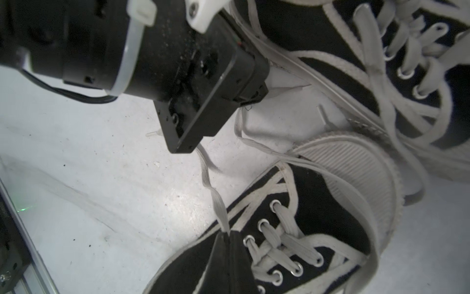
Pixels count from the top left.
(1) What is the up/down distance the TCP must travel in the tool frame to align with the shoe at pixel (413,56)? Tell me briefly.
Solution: Target offset 3.5 inches up.
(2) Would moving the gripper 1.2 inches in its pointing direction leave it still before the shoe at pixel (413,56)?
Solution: yes
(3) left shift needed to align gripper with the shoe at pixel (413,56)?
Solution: no
